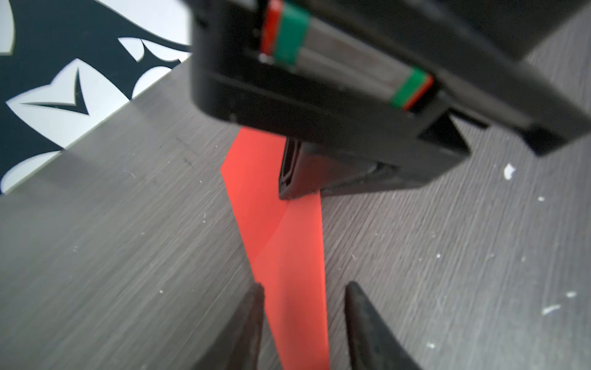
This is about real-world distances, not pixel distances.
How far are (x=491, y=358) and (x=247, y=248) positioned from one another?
149mm

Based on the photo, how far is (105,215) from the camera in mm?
223

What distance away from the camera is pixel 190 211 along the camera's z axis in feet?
0.642

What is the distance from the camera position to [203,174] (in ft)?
0.721

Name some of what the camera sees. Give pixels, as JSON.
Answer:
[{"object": "paper", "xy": [288, 250]}]

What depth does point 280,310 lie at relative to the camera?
0.404 feet

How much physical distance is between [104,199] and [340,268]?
0.276m

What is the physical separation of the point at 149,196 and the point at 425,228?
0.262m

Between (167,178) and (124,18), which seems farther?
(124,18)

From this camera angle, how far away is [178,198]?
209 mm

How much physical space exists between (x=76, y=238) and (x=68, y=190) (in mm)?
96

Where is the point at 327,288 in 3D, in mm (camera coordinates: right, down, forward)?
(16, 67, 133)

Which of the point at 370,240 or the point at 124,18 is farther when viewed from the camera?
the point at 124,18

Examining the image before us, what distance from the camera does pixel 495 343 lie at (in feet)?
0.336

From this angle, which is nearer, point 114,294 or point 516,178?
point 516,178

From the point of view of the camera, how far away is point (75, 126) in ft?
1.189

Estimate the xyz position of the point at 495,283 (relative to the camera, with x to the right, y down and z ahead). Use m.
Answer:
(0.108, 0.056, 0.115)

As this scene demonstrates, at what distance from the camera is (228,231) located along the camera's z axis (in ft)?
0.571
